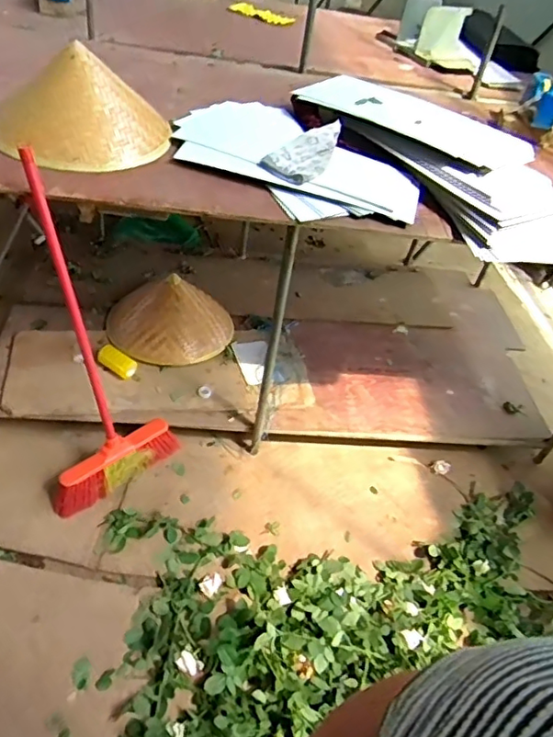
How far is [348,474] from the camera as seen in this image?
173.2cm

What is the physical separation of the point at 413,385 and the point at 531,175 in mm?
735

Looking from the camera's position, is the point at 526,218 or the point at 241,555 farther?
the point at 241,555

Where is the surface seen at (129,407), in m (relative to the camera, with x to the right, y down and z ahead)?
(-0.422, 0.112, 1.654)

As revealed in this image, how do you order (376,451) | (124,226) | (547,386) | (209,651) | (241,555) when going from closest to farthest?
(209,651), (241,555), (376,451), (547,386), (124,226)

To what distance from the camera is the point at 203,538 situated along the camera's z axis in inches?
60.00

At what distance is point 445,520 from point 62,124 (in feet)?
4.63

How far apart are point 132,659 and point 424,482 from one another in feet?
3.07

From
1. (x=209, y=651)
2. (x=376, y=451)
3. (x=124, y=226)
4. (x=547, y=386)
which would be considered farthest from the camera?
(x=124, y=226)

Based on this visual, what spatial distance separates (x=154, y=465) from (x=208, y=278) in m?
0.83

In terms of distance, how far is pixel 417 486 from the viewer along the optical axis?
1728 mm

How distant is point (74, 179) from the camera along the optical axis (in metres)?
1.17

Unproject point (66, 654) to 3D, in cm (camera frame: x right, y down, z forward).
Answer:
(-47.3, 64.4, 130.2)

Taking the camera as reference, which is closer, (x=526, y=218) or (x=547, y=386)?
(x=526, y=218)

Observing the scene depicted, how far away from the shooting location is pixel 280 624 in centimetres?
131.0

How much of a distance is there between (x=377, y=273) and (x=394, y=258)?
17.1 cm

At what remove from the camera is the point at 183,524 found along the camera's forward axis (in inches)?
60.78

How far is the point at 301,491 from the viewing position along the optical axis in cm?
166.1

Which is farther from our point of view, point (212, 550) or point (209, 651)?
point (212, 550)

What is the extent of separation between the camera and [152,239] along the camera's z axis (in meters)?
2.49

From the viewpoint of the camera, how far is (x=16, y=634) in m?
1.31

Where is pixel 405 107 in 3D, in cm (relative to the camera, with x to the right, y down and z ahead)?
(33.2, -67.0, 148.6)

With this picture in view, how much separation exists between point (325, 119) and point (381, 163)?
0.919 feet
